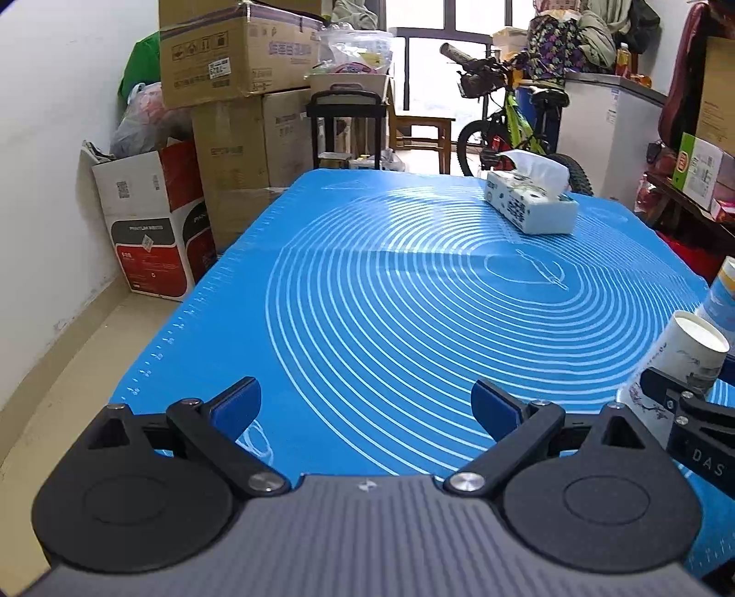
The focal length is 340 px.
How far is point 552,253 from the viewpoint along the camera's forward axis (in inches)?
15.01

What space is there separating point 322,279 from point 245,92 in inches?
22.60

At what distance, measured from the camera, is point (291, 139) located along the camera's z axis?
2.758 feet

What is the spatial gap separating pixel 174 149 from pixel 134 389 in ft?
2.768

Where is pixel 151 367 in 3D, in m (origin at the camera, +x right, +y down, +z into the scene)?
(-0.173, 0.054, 0.231)

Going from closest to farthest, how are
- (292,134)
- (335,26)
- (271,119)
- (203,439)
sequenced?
1. (203,439)
2. (271,119)
3. (292,134)
4. (335,26)

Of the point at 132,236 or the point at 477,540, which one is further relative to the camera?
the point at 132,236

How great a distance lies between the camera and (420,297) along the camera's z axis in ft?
1.009

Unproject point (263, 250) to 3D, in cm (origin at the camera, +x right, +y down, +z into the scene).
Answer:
(-12.1, -5.6, 37.8)

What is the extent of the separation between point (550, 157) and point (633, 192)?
71.5cm

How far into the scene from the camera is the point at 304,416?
20.7 centimetres

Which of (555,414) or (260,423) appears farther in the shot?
(260,423)

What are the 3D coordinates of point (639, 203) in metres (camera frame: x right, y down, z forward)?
(1.121, -0.400, 1.053)

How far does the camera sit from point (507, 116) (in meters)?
1.277

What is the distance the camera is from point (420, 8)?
2147 mm

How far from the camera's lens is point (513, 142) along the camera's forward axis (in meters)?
1.202

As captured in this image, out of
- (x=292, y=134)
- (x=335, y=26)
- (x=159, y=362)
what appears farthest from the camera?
(x=335, y=26)

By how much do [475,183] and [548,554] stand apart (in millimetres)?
629

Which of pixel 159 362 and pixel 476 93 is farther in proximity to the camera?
pixel 476 93

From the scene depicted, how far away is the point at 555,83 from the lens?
1461mm

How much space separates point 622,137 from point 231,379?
5.224 ft

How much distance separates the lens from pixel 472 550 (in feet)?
0.134

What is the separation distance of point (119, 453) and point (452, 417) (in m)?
0.189
